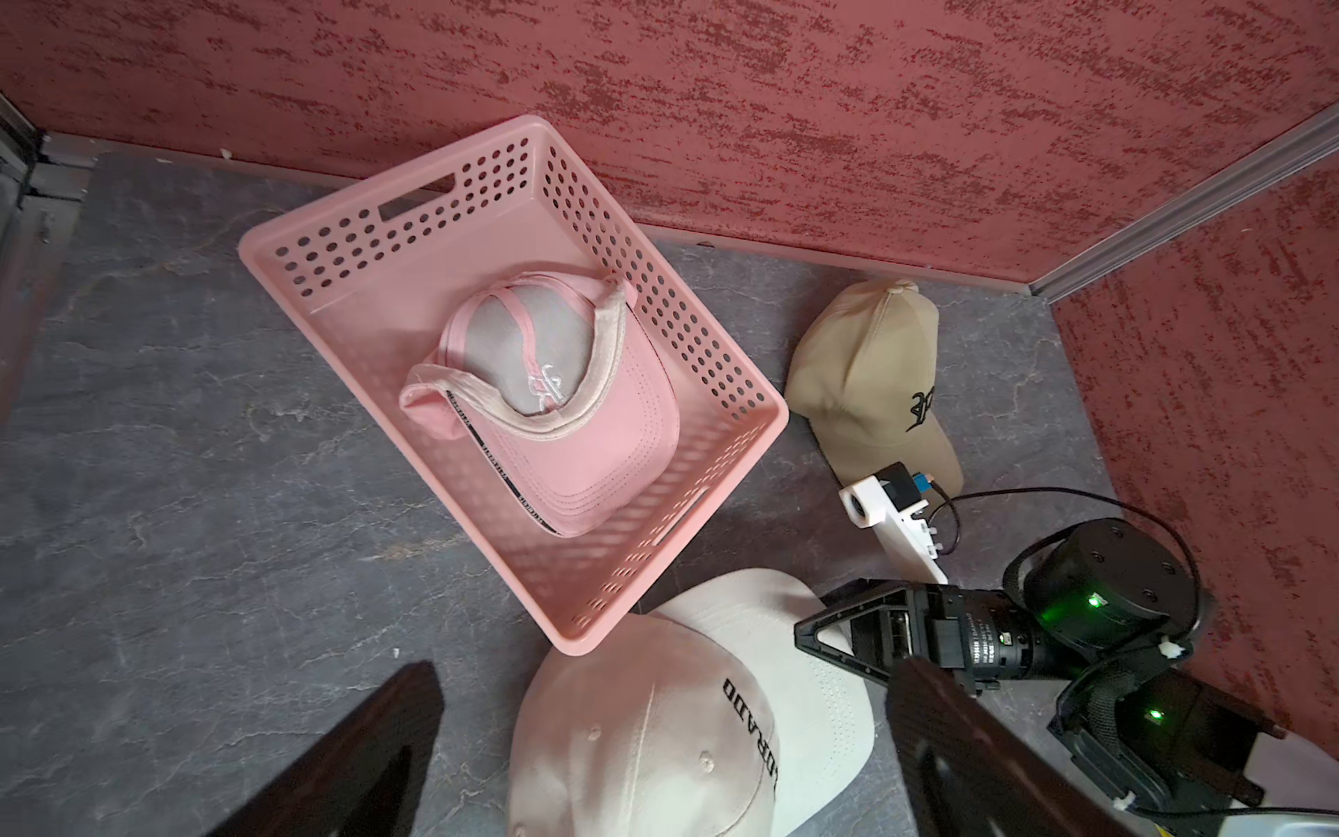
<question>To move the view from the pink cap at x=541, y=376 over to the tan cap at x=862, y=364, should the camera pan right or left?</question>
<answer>right</answer>
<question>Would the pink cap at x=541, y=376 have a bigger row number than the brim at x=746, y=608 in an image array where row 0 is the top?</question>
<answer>no</answer>
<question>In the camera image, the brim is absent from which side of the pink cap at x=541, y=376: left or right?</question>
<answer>left</answer>
